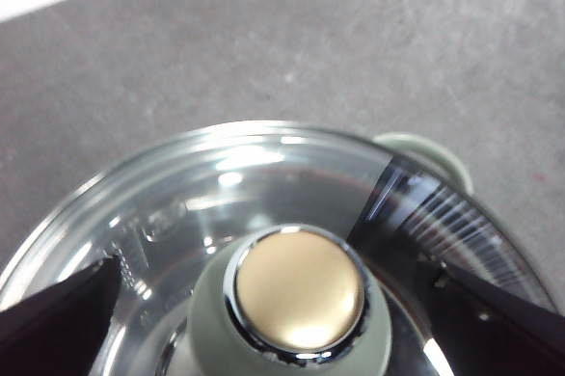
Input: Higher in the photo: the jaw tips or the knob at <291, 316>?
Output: the jaw tips
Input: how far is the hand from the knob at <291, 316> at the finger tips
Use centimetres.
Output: 1.6 cm
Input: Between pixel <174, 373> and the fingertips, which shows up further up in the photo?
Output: the fingertips
